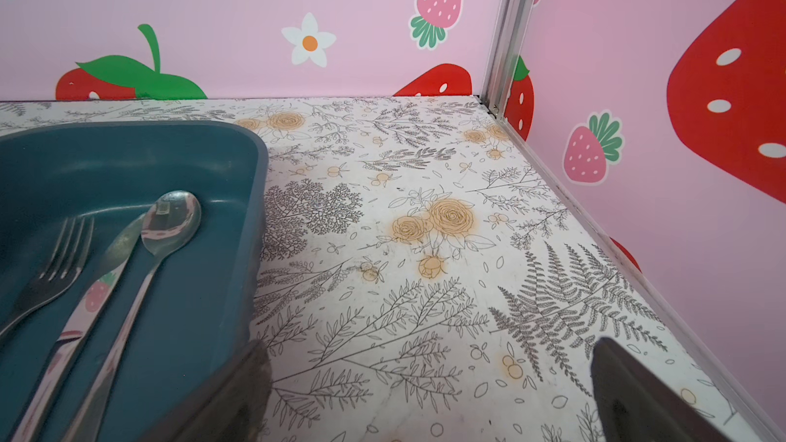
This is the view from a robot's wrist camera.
Is the straight-line separation between the fork located at (x=59, y=274) and the gripper's fingertips more than 20 inches? True or false?
=> False
On which side of the gripper's jaws does the spoon located at (x=173, y=217) appear in the photo, left or right?
=> Left
